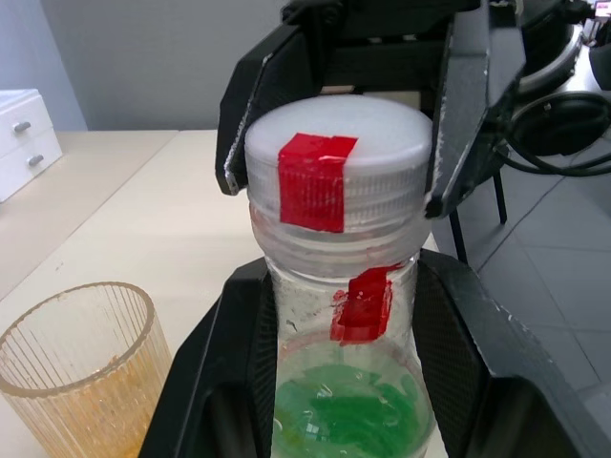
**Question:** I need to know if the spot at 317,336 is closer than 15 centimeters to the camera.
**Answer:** yes

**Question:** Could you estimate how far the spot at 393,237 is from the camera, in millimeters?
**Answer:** 70 millimeters

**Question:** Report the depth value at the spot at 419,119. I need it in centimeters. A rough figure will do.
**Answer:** 7 centimeters

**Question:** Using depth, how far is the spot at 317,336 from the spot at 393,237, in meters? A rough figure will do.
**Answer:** 0.03 meters

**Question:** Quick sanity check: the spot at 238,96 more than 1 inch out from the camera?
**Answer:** yes

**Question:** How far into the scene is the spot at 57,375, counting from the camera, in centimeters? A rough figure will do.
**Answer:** 20 centimeters

